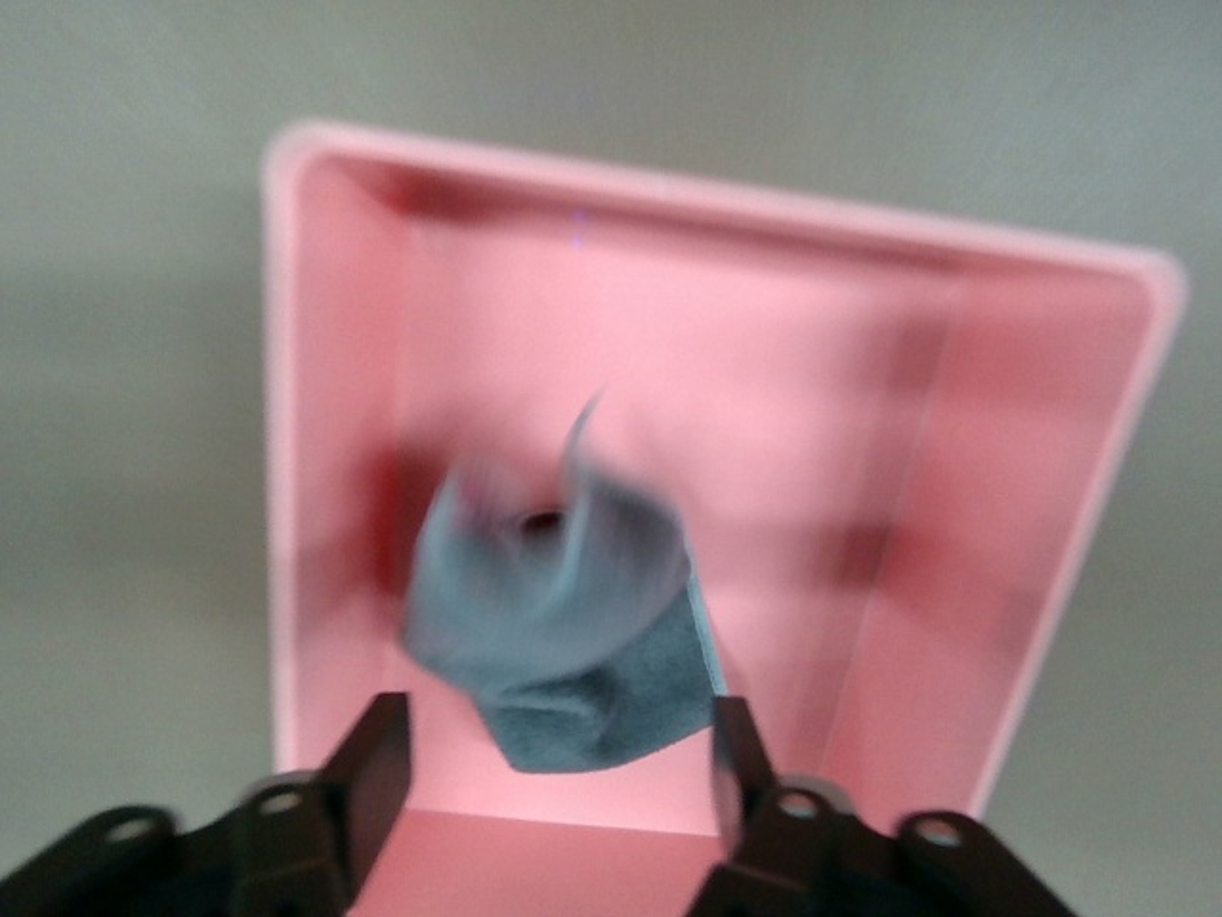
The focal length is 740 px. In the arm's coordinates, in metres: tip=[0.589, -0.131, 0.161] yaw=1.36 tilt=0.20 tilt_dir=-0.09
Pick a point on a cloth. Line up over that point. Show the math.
Cloth: pixel (566, 646)
Going straight down, the gripper lands at: (574, 535)
Offset right in the picture ≈ -0.005 m
Offset up in the picture ≈ -0.038 m
Picture right, in the arm's axes = (cos(yaw), sin(yaw)) = (cos(1.36), sin(1.36)) = (0.209, 0.978)
Picture up, in the arm's axes = (-sin(yaw), cos(yaw)) = (-0.978, 0.209)
Move = offset right × picture right + offset up × picture up = -0.005 × (0.209, 0.978) + (-0.038) × (-0.978, 0.209) = (0.036, -0.013) m
New position = tip + move = (0.589, -0.131) + (0.036, -0.013) = (0.625, -0.144) m
Length of the move = √(0.036² + (-0.013)²) = 0.038 m
Lined up already (within 0.02 m)? 0.038 ≥ 0.02, so no
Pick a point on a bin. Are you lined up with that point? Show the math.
Bin: pixel (314, 402)
Going straight down, the gripper lands at: (574, 535)
Offset right in the picture ≈ -0.076 m
Offset up in the picture ≈ 0.057 m
Picture right, in the arm's axes = (cos(yaw), sin(yaw)) = (cos(1.36), sin(1.36)) = (0.209, 0.978)
Picture up, in the arm's axes = (-sin(yaw), cos(yaw)) = (-0.978, 0.209)
Move = offset right × picture right + offset up × picture up = -0.076 × (0.209, 0.978) + 0.057 × (-0.978, 0.209) = (-0.072, -0.062) m
New position = tip + move = (0.589, -0.131) + (-0.072, -0.062) = (0.517, -0.193) m
Length of the move = √((-0.072)² + (-0.062)²) = 0.095 m
Lined up (within 0.02 m)? 0.095 ≥ 0.02, so no
